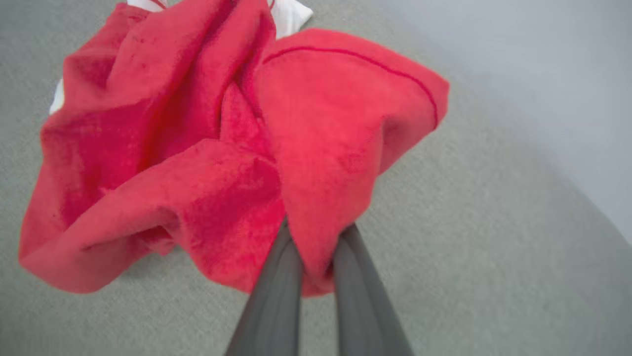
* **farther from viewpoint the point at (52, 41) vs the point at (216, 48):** the point at (52, 41)
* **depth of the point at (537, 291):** 21.7 cm
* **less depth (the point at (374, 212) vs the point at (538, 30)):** the point at (374, 212)
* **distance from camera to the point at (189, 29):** 13.8 cm
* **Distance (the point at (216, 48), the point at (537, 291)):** 34.1 cm
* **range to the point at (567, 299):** 22.3 cm
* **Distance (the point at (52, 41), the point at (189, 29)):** 16.9 cm
